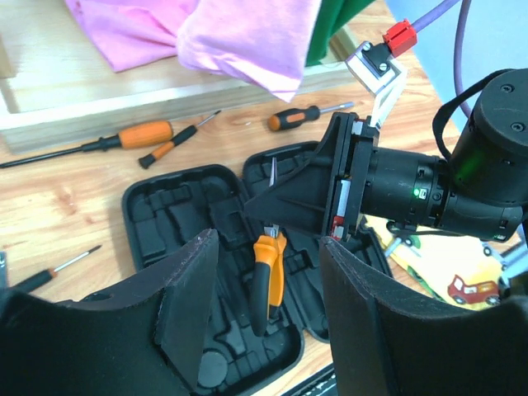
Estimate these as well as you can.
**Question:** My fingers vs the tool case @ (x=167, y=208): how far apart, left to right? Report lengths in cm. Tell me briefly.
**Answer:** Just about 12.0 centimetres to the left.

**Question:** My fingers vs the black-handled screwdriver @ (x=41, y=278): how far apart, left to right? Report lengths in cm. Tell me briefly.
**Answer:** Just about 21.8 centimetres to the left.

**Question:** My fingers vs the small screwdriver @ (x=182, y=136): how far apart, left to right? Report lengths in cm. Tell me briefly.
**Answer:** Just about 11.9 centimetres to the left.

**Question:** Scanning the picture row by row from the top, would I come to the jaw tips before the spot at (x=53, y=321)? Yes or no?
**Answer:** Yes.

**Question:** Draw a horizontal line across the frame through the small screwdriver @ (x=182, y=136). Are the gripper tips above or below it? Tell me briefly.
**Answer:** In the frame, the gripper tips are below the small screwdriver @ (x=182, y=136).

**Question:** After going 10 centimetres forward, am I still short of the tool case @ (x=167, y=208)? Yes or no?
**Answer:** Yes

